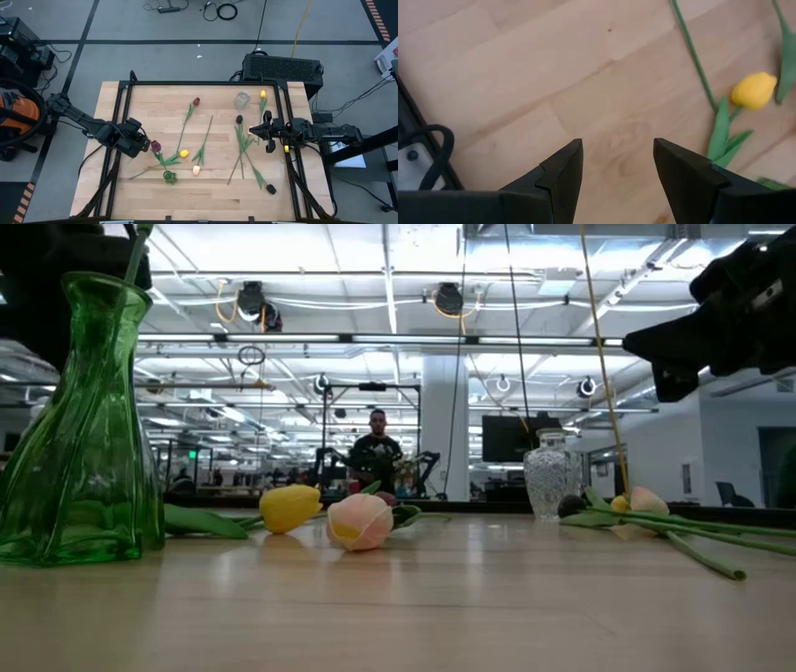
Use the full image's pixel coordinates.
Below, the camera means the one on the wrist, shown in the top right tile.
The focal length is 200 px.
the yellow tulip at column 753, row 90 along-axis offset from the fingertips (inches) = 4.9
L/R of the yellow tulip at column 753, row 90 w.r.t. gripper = right
